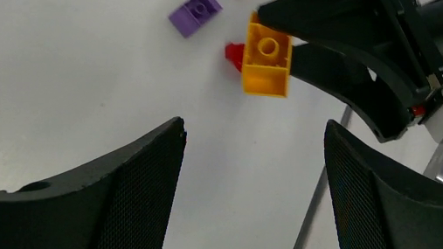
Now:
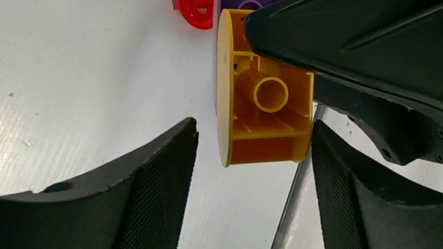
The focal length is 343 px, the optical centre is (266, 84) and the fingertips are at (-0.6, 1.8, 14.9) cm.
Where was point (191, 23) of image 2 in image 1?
[238, 68]
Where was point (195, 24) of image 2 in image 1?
[240, 69]
